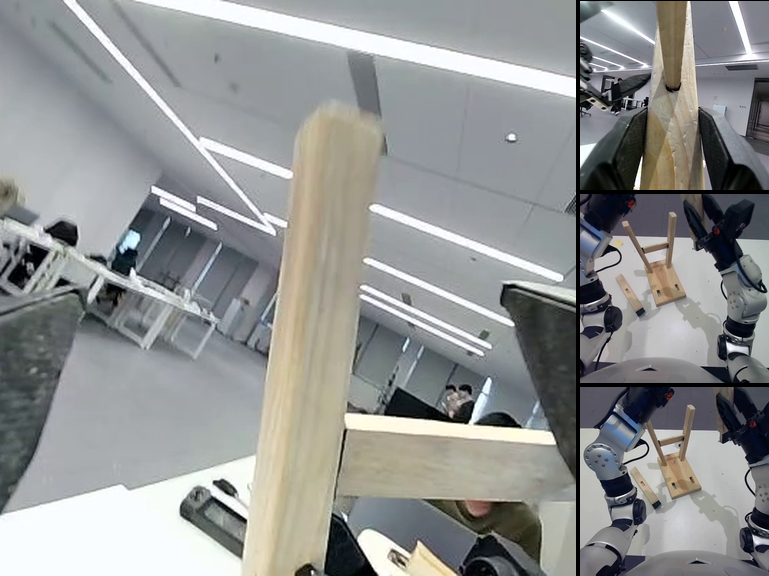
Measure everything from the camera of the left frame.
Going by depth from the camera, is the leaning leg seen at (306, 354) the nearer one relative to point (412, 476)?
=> yes
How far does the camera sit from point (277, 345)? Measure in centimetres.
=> About 14.6 cm.
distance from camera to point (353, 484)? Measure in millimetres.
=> 196 mm from the camera.
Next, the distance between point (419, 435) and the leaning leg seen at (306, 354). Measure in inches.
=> The distance is about 3.4 in.
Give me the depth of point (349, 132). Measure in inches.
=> It's about 5.1 in away.
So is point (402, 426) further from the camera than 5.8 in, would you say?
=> yes
